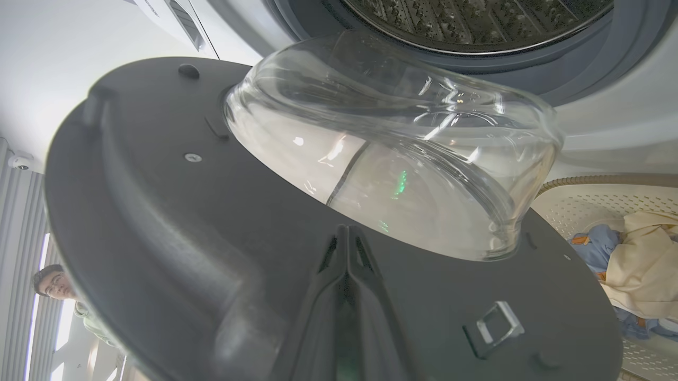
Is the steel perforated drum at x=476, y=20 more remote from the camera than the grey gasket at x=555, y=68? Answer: Yes
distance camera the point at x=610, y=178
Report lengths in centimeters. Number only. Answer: 33.1
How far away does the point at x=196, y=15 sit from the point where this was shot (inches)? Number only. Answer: 11.7
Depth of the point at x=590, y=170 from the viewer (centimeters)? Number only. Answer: 35.2
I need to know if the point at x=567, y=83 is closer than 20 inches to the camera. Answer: Yes
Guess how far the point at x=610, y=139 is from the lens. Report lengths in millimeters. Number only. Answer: 264
